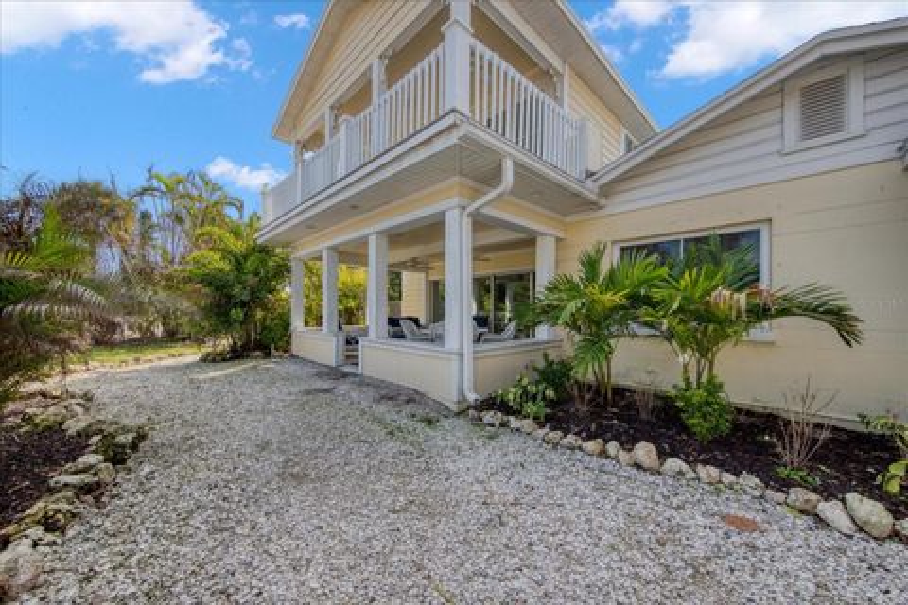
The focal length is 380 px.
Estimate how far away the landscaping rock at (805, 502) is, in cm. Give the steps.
Edge pixels: (787, 493), (817, 506)
Physical span ≈ 24.9 cm
Span in pixels = sqrt((817 - 787)^2 + (506 - 493)^2) = 33 px
Depth = focal length * physical span / span in pixels = 380 * 24.9 / 33 = 286.7 cm
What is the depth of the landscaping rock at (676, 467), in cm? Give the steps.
Edge pixels: (660, 468), (696, 476)
Physical span ≈ 34.8 cm
Span in pixels = sqrt((696 - 660)^2 + (476 - 468)^2) = 37 px
Depth = focal length * physical span / span in pixels = 380 * 34.8 / 37 = 357.4 cm
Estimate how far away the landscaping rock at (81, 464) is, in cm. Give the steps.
Edge pixels: (67, 473), (101, 454)
Physical span ≈ 34.3 cm
Span in pixels = sqrt((101 - 67)^2 + (473 - 454)^2) = 39 px
Depth = focal length * physical span / span in pixels = 380 * 34.3 / 39 = 334.2 cm
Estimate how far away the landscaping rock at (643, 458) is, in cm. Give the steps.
Edge pixels: (645, 441), (645, 470)
Physical span ≈ 27.8 cm
Span in pixels = 470 - 441 = 29 px
Depth = focal length * physical span / span in pixels = 380 * 27.8 / 29 = 364.3 cm
